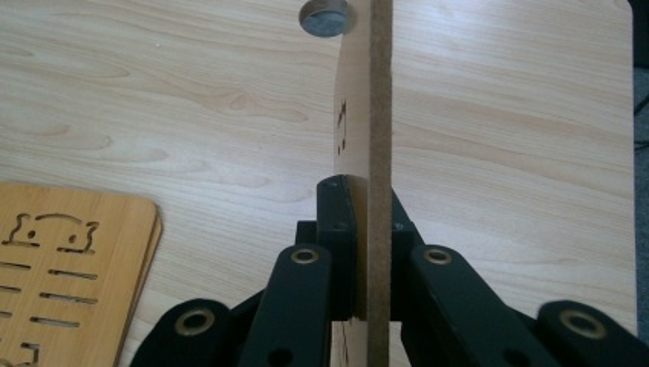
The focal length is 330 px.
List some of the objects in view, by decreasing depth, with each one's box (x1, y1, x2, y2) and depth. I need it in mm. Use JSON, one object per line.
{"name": "round metal object", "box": [291, 249, 318, 265], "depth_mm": 96}
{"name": "round metal object", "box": [424, 249, 452, 265], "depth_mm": 96}
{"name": "round metal object", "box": [174, 307, 216, 336], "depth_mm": 74}
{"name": "round metal object", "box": [560, 309, 606, 339], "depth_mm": 71}

